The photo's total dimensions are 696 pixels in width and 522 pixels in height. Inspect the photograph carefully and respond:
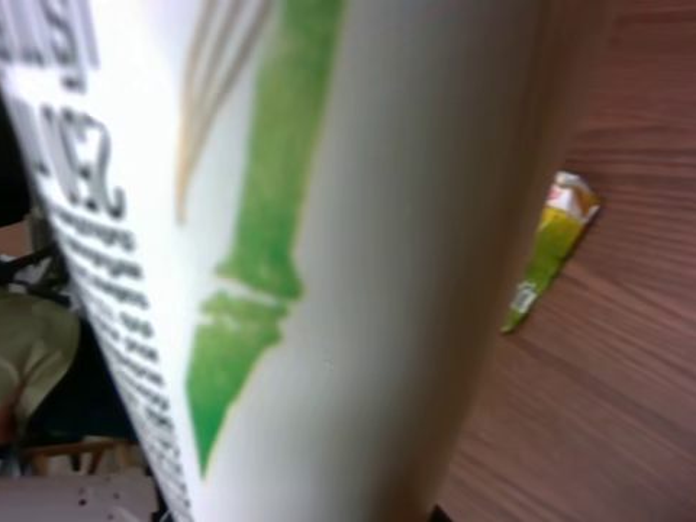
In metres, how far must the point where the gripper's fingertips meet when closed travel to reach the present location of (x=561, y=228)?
0.339

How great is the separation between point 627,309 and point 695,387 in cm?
6.3

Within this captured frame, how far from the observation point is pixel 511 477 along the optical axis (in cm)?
38.0

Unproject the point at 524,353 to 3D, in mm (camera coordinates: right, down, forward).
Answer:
(143, 75, 399)

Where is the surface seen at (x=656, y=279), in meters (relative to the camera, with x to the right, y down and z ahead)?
(0.217, 0.013, 0.351)

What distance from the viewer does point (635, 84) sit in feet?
1.304

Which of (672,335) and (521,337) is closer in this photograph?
(672,335)

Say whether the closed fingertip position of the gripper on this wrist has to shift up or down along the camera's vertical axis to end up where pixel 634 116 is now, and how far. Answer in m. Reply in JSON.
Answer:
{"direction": "up", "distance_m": 0.149}

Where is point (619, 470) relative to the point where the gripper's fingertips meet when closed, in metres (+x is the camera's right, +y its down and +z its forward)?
(0.192, 0.108, 0.240)

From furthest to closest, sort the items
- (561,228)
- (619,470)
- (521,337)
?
(521,337)
(561,228)
(619,470)

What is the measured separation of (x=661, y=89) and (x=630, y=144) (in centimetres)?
4.6

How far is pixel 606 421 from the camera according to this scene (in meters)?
0.348

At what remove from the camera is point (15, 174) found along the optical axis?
0.185m

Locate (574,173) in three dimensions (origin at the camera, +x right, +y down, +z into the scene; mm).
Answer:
(189, -74, 411)

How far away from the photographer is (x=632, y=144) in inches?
15.18

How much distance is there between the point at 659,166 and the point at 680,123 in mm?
34

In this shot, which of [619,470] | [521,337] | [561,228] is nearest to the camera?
[619,470]

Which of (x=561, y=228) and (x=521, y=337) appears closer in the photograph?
(x=561, y=228)

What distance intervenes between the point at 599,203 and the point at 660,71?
0.112 meters

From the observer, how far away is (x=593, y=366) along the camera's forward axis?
1.189ft

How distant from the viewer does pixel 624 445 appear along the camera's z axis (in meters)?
0.337

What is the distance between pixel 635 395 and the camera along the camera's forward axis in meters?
0.341

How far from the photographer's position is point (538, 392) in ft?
1.261

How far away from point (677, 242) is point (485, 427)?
199mm

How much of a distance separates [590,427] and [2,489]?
45.2 cm
